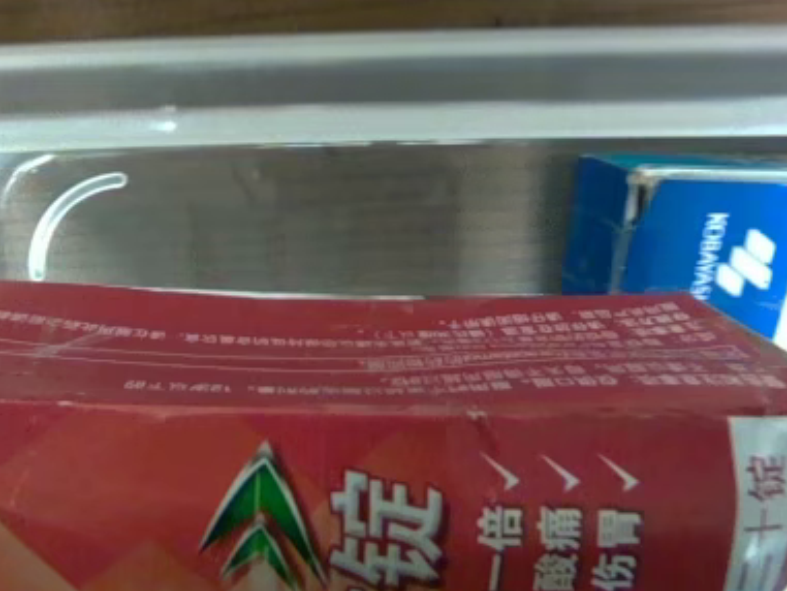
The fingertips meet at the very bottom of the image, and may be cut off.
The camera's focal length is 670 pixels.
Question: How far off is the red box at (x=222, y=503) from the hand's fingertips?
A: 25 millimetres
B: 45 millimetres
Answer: B

